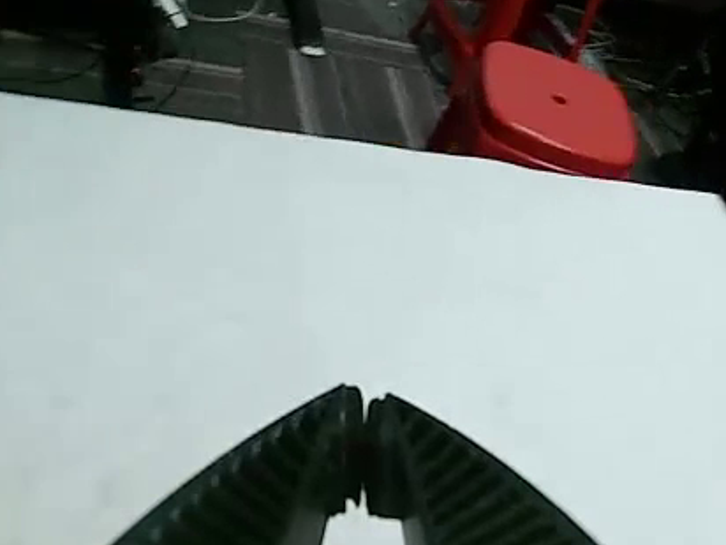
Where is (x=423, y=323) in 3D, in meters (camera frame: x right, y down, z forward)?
(0.036, 0.030, 0.473)

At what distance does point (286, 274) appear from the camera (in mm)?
471

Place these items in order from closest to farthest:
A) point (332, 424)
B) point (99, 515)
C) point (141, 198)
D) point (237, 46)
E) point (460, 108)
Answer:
1. point (332, 424)
2. point (99, 515)
3. point (141, 198)
4. point (460, 108)
5. point (237, 46)

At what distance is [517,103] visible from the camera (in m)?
1.32

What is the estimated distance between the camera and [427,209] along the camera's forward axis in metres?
0.54

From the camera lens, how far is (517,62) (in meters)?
1.40

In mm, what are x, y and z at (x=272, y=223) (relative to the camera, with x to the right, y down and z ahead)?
(-56, -30, 496)

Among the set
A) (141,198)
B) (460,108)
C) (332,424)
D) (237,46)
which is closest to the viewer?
(332,424)

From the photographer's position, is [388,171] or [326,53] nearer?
[388,171]

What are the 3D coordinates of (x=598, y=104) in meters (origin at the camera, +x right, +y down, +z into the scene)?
(0.406, -0.289, 1.379)

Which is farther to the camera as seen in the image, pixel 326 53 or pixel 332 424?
pixel 326 53

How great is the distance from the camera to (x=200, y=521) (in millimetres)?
99

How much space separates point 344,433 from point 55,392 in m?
0.30

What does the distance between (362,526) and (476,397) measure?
0.11 m

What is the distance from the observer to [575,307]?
1.695ft

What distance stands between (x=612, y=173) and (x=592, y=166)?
0.04m

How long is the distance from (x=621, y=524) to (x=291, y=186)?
285 mm

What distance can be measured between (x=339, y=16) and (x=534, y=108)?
104.5 cm

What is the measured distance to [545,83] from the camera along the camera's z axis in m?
1.38

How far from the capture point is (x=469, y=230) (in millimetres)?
539

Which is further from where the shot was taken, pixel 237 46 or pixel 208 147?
pixel 237 46

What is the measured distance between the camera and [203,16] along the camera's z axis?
2.04 meters
